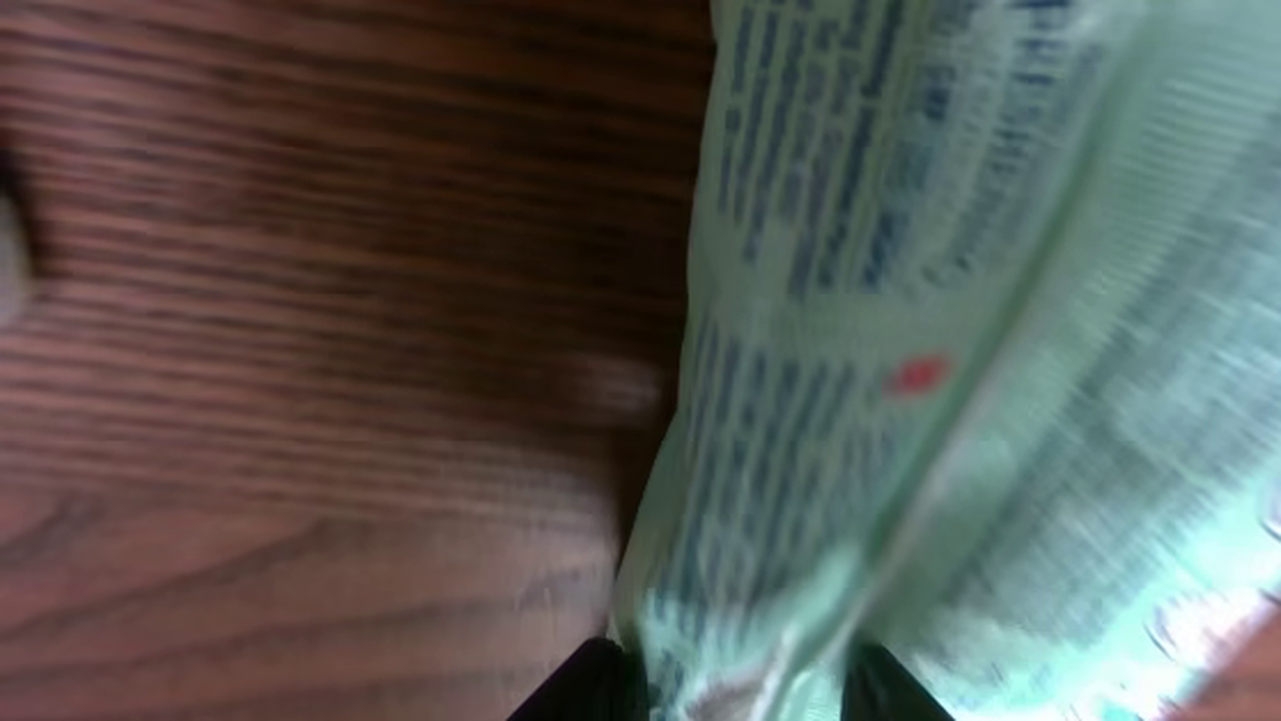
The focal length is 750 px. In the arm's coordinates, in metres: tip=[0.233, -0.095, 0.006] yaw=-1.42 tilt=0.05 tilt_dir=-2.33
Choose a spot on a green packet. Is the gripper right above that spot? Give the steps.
Green packet: pixel (1080, 343)
Where the gripper would land: (728, 635)
Gap right in the image ≈ 0.041 m
Gap up in the image ≈ 0.042 m
Image right, in the arm's axes = (cos(yaw), sin(yaw)) = (cos(-1.42), sin(-1.42)) = (0.150, -0.989)
Image up, in the arm's axes = (-sin(yaw), cos(yaw)) = (0.989, 0.150)
Move = gap right * image right + gap up * image up = 0.041 * (0.150, -0.989) + 0.042 * (0.989, 0.150) = (0.048, -0.034) m
Target = tip + move = (0.233, -0.095) + (0.048, -0.034) = (0.281, -0.129) m
Length of the move = sqrt(0.048^2 + (-0.034)^2) = 0.059 m
Lined up (within 0.02 m)? 0.059 >= 0.02, so no
